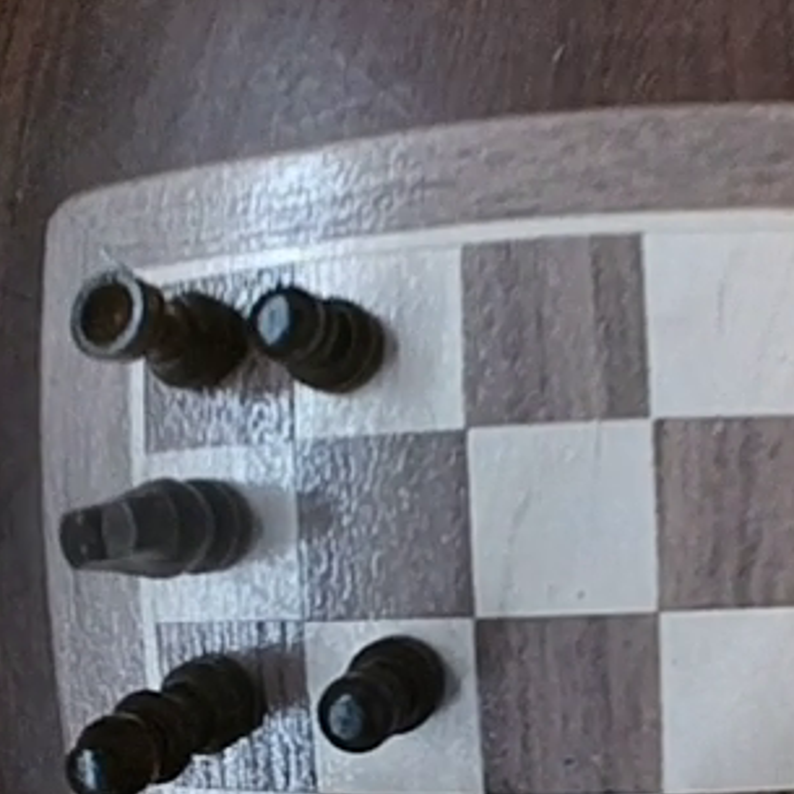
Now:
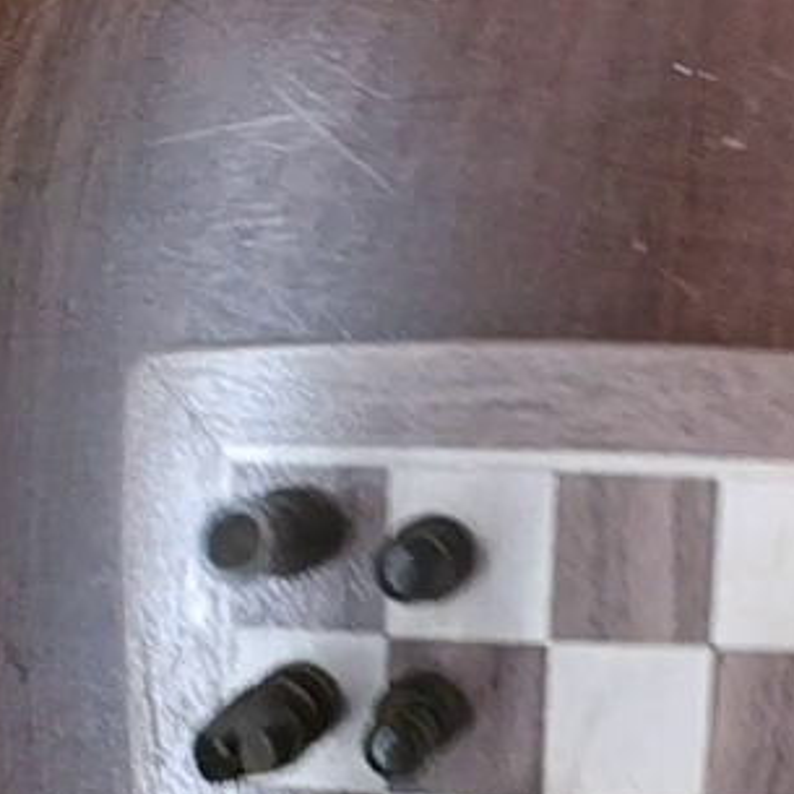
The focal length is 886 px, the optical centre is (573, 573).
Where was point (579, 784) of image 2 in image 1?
[513, 593]
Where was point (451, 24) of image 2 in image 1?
out of view
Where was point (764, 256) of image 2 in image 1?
[689, 47]
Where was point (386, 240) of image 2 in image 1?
[305, 84]
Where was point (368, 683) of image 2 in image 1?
[278, 495]
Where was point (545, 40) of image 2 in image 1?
out of view
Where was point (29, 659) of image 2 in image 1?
out of view
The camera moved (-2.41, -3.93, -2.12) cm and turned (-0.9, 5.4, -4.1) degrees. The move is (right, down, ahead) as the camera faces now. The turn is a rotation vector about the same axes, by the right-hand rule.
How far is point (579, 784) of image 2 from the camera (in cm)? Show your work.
Same point in image 1: (513, 593)
Lens distortion: small
With the camera's turn undone = (513, 593) rotated by (0.9, -5.4, 4.1) degrees = (428, 572)
Shift in y = 572 - 784 = -212 px
Pixels from centre = 572 - 573 = -1 px
Depth = (focal length · move down - pixels from centre · move ahead) / shift = (886 · (-3.93) - (-1) · (-2.12)) / (-212) = (-3481.98 - 2.12) / (-212) = -3484.1 / (-212) = 16.4 cm
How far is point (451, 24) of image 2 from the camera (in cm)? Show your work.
Same point in image 1: out of view, so can't triangulate
Depth by eye ≈ 16.9 cm
